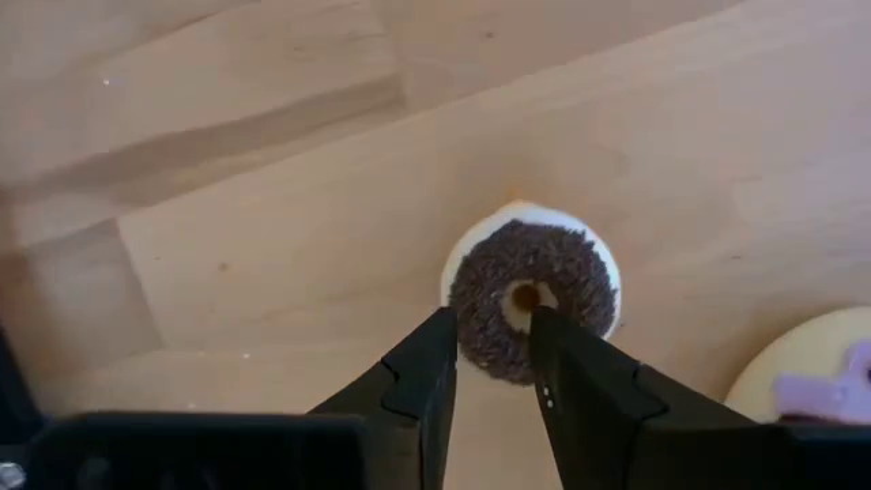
Follow the gripper's pointing line: does it get within 2 in of the pink donut at (817, 388)?
A: Yes
B: No
-> B
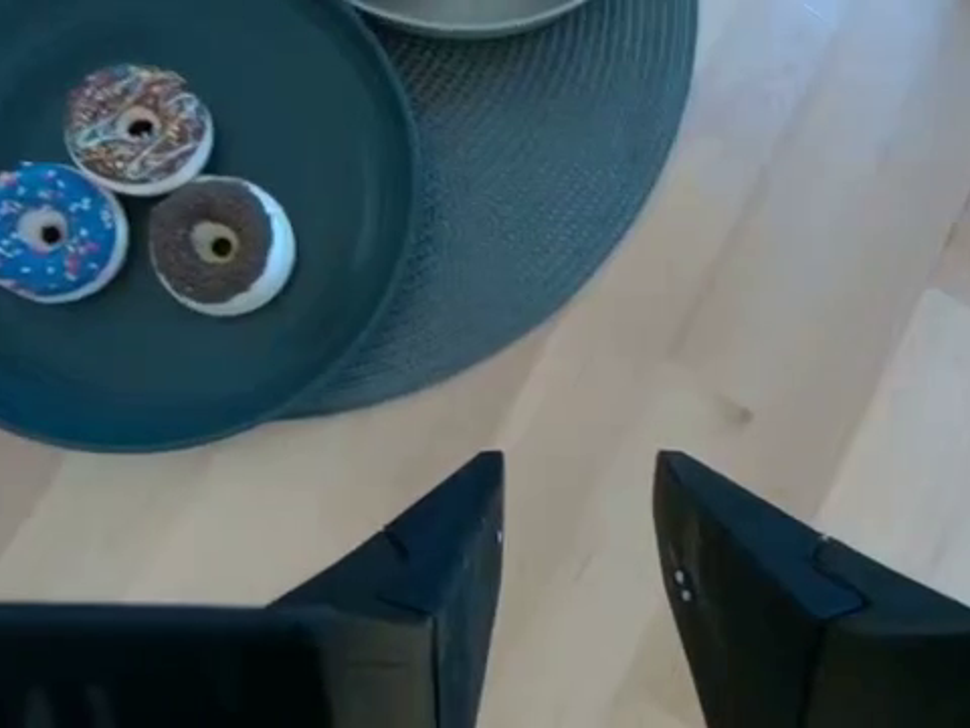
Follow the gripper's pointing line: does it get within 2 in of the dark plate at (360, 241)?
A: Yes
B: No
-> B
